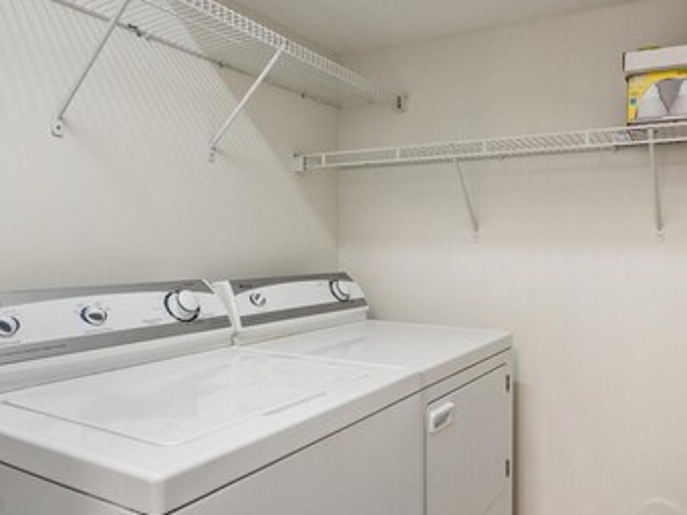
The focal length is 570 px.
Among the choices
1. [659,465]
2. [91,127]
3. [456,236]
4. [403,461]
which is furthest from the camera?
[456,236]

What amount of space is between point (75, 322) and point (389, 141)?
1.52 meters

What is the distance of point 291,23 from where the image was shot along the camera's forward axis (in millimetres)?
2250

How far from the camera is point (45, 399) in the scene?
114cm

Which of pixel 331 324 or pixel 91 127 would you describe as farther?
pixel 331 324

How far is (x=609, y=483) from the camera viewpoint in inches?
78.3

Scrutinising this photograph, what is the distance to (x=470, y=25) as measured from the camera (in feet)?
7.20

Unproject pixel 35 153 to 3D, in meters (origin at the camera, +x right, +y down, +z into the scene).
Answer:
(-0.76, -0.26, 1.47)

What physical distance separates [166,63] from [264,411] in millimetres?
1239

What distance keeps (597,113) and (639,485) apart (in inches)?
52.0

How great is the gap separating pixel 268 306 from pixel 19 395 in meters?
0.78

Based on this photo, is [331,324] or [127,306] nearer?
[127,306]

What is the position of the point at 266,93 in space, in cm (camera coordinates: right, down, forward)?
(-29, -64, 222)

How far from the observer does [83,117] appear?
1.58 metres

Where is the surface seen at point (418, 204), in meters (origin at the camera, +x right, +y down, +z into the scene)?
(0.32, -0.23, 2.39)

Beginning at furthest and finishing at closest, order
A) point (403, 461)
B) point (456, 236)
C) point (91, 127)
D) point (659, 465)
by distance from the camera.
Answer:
point (456, 236) > point (659, 465) > point (91, 127) > point (403, 461)

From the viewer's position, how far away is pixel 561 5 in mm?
1974

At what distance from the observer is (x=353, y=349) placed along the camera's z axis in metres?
1.69

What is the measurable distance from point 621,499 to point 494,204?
116 centimetres

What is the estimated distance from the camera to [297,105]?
93.5 inches

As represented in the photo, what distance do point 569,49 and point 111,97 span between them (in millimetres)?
1567

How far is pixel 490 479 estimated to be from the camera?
1803 millimetres

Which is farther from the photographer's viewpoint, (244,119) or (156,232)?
(244,119)
